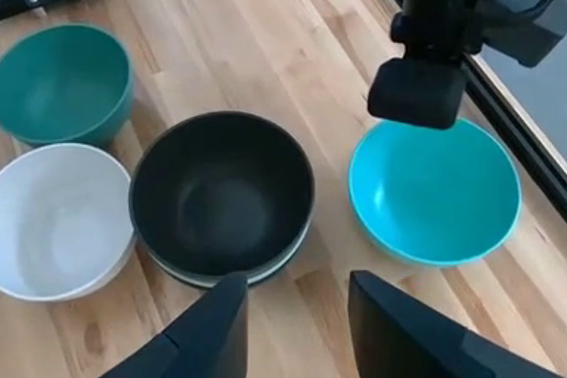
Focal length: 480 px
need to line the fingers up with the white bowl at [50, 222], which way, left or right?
Left
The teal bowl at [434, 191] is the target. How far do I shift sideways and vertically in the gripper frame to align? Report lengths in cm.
Right: 16.7 centimeters / down: 9.7 centimeters
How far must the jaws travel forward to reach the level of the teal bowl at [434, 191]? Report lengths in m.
Approx. 0.366 meters
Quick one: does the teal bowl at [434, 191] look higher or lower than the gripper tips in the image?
Higher
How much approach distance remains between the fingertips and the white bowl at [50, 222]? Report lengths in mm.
Approx. 358 millimeters
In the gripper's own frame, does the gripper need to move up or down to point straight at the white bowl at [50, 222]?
Down
